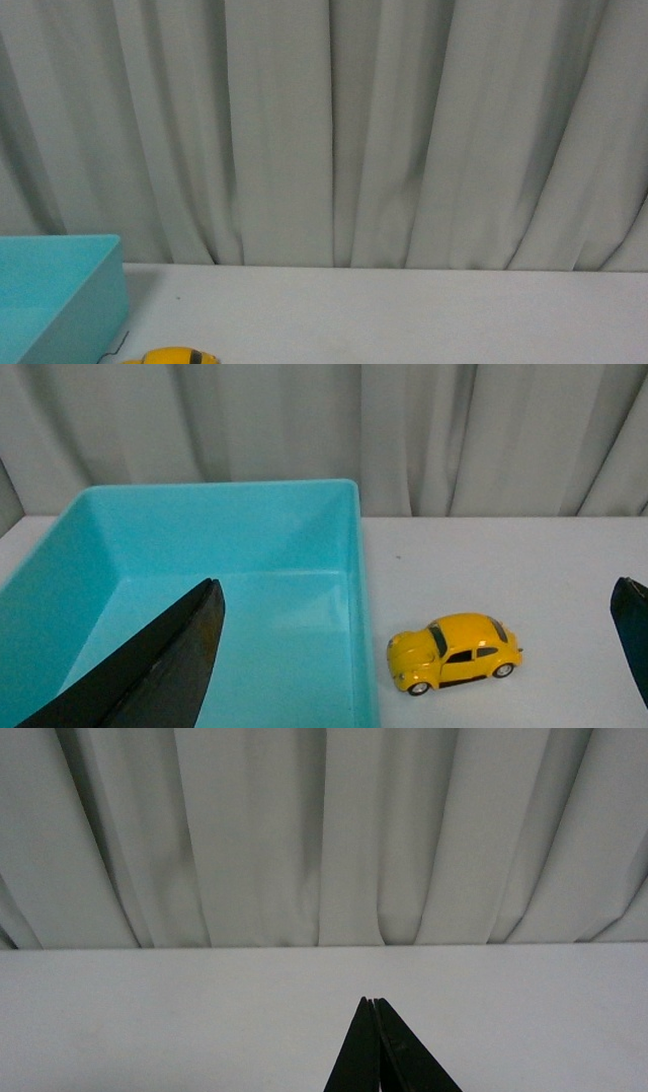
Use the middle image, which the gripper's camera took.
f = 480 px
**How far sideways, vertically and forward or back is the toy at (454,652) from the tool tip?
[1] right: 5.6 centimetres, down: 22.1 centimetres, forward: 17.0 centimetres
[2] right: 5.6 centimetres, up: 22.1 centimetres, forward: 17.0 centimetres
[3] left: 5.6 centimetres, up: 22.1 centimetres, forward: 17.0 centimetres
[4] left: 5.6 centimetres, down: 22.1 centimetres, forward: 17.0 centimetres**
1

